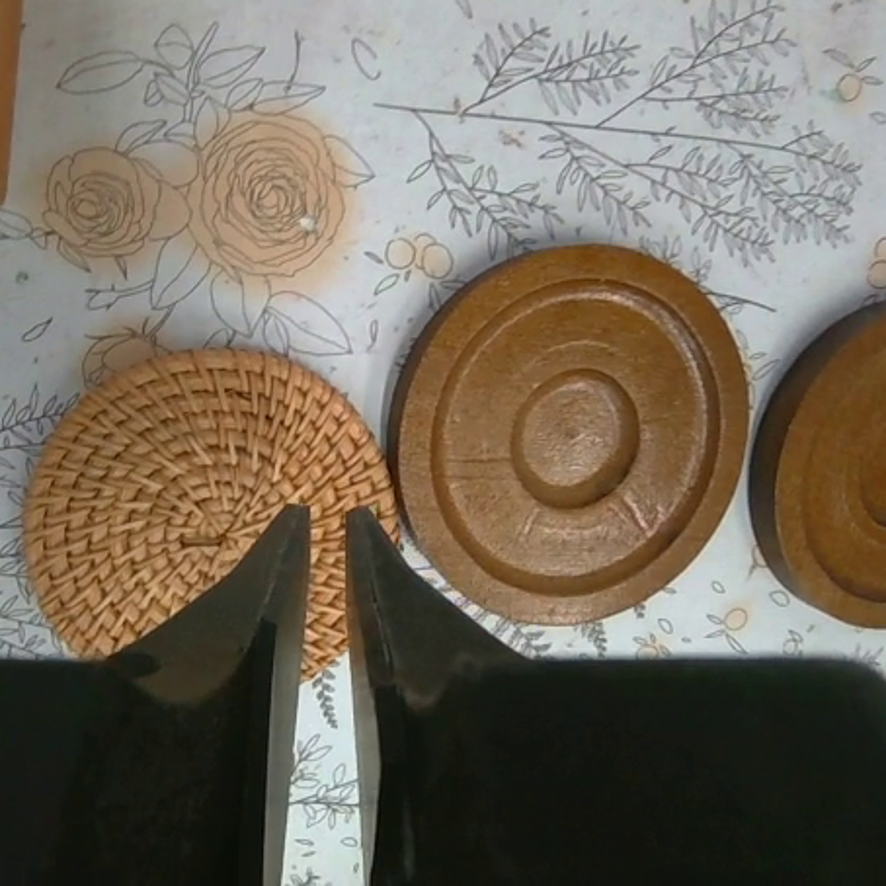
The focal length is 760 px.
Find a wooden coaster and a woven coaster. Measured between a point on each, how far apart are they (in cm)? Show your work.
Wooden coaster: pixel (568, 422), depth ≈ 21.6 cm
Woven coaster: pixel (162, 477), depth ≈ 19.4 cm
Gap across the image ≈ 11.1 cm
Depth gap = 21.6 − 19.4 = 2.2 cm
Straight-line distance = √(gap across the image² + depth gap²) = √(11.1² + 2.2²) = 11.3 cm
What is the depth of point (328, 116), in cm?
19.3
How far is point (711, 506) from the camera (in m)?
0.23
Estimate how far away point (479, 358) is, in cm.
20.4
